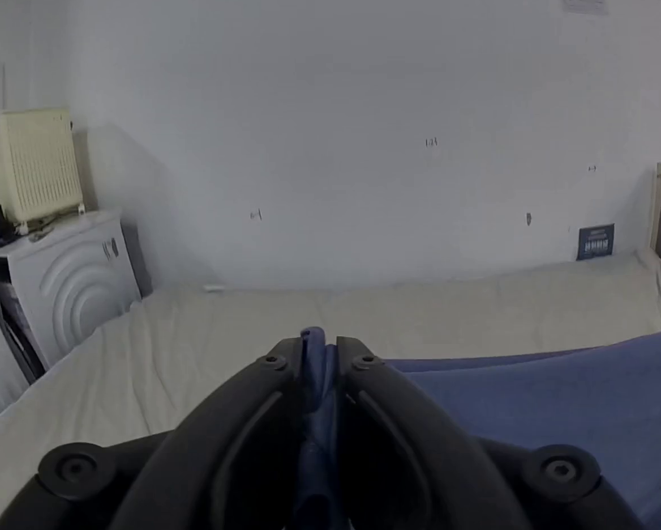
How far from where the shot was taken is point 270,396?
82 millimetres

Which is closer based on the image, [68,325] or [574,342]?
[574,342]

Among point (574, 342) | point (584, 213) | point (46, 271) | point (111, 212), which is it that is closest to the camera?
point (574, 342)

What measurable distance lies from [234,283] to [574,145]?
4.564ft

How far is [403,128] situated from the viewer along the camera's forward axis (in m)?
0.945

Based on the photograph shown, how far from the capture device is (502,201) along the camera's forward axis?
0.977m

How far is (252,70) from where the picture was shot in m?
0.946

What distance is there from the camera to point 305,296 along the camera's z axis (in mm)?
1064

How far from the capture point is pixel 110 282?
1100mm

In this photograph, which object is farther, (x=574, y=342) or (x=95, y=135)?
(x=95, y=135)

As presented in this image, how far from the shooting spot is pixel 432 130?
93.1 centimetres

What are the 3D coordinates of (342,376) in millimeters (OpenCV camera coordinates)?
(4, 33, 93)

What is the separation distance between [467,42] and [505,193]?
514 mm

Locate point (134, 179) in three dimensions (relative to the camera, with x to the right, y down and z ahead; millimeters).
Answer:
(-867, -342, 1211)

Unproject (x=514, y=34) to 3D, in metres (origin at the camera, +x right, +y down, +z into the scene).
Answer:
(0.619, -0.707, 0.745)

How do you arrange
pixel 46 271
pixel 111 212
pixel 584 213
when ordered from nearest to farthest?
1. pixel 46 271
2. pixel 584 213
3. pixel 111 212

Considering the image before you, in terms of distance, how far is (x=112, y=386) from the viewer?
660mm

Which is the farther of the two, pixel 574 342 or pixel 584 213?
pixel 584 213

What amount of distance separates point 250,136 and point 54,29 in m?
1.461

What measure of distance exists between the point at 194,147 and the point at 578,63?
1.452m

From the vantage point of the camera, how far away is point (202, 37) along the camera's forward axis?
91.7 centimetres

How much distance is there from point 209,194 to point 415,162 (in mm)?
773

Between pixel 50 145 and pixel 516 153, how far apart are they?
180.4cm
